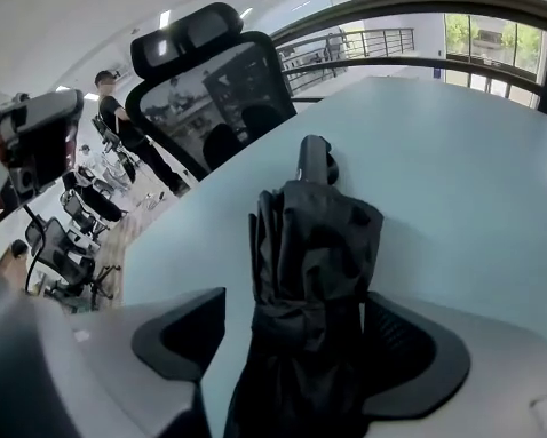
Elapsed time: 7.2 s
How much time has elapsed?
7.2 s
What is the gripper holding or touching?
Its jaws are around a folded black fabric item.
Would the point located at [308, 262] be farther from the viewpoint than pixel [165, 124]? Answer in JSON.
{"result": false}
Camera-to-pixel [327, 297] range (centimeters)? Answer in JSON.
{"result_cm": 8.9}
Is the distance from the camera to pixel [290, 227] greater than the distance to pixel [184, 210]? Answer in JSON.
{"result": false}
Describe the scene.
A folded black fabric item with a dark cylindrical end lies on a pale blue-green tabletop, between the gripper's dark jaws. A black mesh office chair stands beside the table. Behind it is a bright indoor space with more chairs, a person in dark clothes, railings and large windows.
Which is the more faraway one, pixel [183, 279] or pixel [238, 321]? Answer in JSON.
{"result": "pixel [183, 279]"}
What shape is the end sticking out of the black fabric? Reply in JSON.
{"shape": "cylindrical"}
